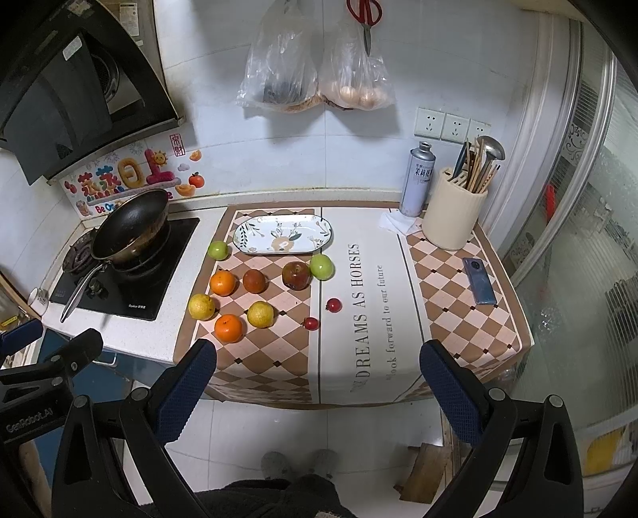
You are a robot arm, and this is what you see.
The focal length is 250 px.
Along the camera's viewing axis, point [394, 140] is 64.9cm out.
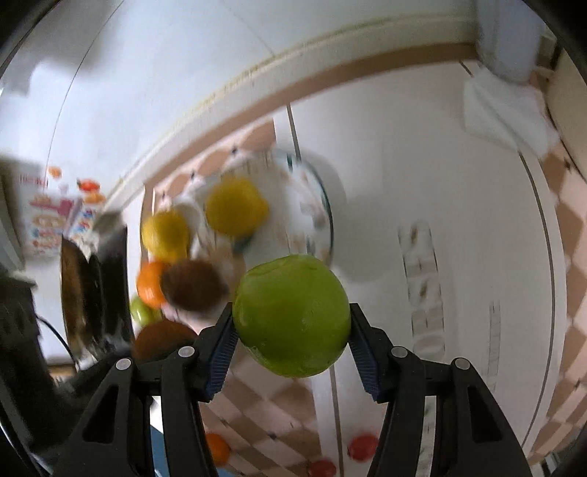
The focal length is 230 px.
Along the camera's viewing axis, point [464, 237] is 14.4cm out.
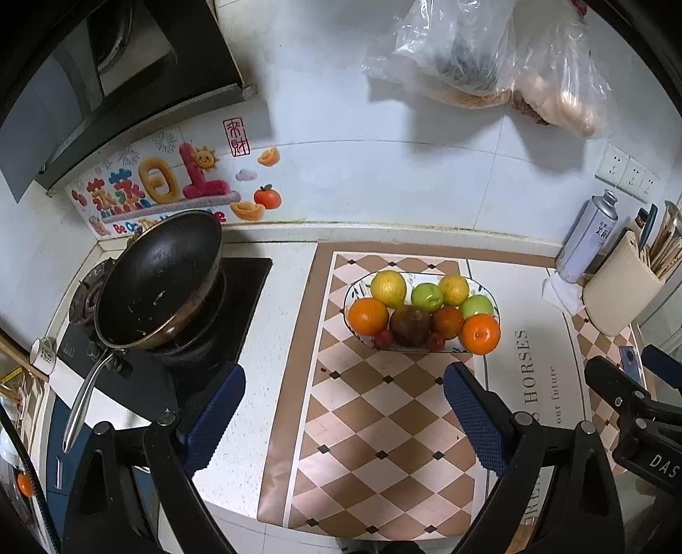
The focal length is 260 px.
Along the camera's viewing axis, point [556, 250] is 49.9cm out.
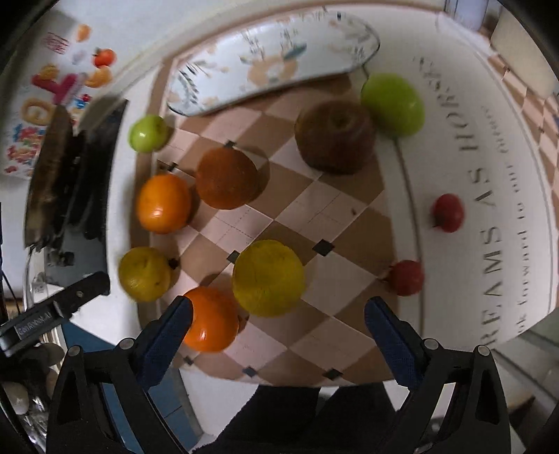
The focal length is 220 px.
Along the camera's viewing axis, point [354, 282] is 17.4cm out.
